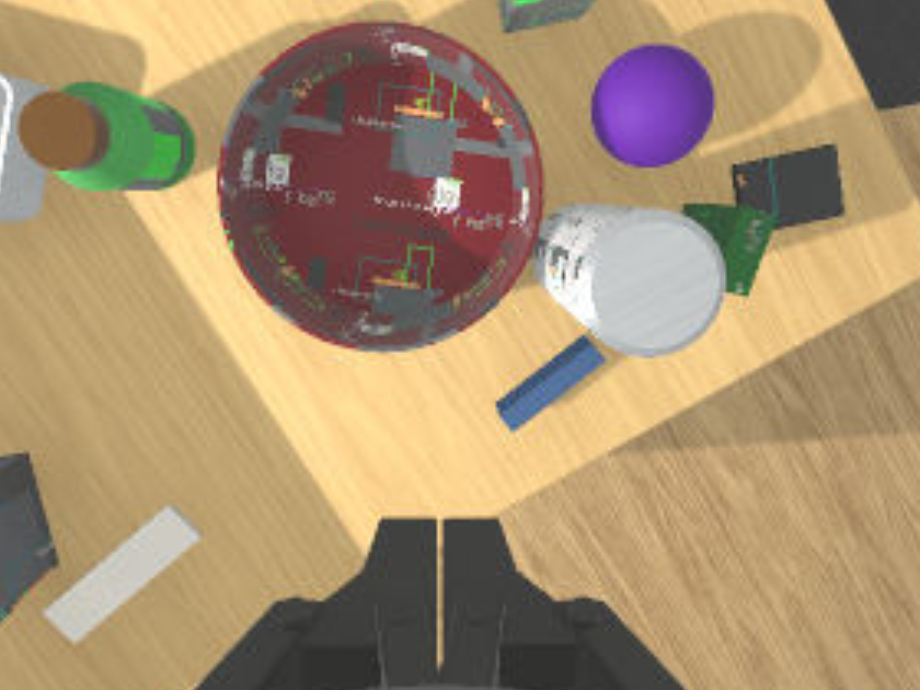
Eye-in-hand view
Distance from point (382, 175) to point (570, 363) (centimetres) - 13.6 centimetres
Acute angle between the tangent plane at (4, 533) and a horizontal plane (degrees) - 90°
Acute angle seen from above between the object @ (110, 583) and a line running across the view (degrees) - 40°
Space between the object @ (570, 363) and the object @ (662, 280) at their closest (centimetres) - 1.7 centimetres
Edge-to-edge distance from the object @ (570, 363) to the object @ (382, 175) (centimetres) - 5.4 centimetres
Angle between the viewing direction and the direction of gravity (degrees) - 12°
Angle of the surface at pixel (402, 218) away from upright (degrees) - 90°
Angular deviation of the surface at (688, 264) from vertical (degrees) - 90°
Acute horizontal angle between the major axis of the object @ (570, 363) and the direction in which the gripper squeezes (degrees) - 39°
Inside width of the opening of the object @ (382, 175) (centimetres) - 13.9 centimetres
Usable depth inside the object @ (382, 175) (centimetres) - 5.9 centimetres
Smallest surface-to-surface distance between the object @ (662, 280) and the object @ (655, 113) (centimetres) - 2.2 centimetres
